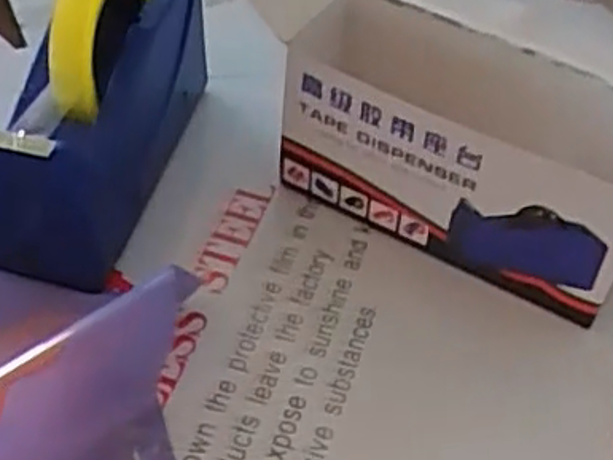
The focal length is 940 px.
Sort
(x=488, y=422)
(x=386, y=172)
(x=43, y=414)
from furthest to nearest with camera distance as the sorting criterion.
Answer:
1. (x=386, y=172)
2. (x=488, y=422)
3. (x=43, y=414)

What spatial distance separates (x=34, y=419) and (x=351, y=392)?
15.9cm

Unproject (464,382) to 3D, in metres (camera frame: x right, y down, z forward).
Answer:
(0.084, 0.081, 0.493)

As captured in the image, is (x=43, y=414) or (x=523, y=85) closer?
(x=43, y=414)

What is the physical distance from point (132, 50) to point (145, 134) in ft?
0.17

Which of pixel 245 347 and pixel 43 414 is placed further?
pixel 245 347

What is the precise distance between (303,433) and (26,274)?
0.18 meters

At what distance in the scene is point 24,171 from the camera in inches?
18.44

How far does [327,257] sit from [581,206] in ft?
0.51

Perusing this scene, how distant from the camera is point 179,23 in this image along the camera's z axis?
0.58 metres

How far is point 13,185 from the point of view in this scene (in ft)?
1.55

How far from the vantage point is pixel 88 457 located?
1.458ft

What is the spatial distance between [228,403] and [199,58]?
0.26 meters

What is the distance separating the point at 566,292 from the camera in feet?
1.66

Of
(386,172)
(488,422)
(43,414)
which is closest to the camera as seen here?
(43,414)

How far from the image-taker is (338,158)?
0.55 metres

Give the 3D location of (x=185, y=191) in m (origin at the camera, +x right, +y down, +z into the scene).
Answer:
(-0.084, -0.026, 0.655)

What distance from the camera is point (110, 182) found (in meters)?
0.52

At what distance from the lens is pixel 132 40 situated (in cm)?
54.5

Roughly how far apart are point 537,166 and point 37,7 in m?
1.16

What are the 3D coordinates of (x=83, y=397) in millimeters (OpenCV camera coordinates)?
(-107, 80, 449)

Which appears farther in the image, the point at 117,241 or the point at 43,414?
the point at 117,241

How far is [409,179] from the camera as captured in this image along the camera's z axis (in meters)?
0.53
